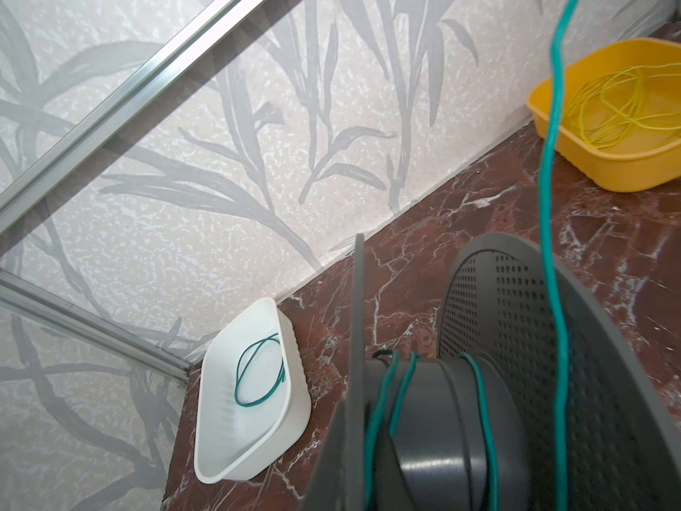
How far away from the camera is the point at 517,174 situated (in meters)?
0.451

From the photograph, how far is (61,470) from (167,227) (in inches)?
14.54

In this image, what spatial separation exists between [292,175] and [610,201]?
471 millimetres

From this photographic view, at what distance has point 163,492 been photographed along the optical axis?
543mm

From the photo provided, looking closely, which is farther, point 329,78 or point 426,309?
point 329,78

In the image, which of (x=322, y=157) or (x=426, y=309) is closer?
(x=426, y=309)

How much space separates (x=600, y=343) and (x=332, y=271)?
1.697 ft

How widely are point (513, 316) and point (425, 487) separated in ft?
0.220

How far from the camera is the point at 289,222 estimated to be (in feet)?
1.873

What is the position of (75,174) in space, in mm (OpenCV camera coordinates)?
(-393, -113, 458)

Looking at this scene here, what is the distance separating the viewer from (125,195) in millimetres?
487

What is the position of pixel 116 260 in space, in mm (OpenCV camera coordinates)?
(-396, 9, 540)

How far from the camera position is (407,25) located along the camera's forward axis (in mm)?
437

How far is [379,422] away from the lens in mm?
80

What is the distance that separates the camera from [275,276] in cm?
63.0

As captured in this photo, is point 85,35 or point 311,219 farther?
point 311,219

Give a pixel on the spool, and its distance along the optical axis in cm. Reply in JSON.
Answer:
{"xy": [505, 318], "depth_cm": 11.8}

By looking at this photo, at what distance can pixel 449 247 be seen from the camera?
44.4 centimetres
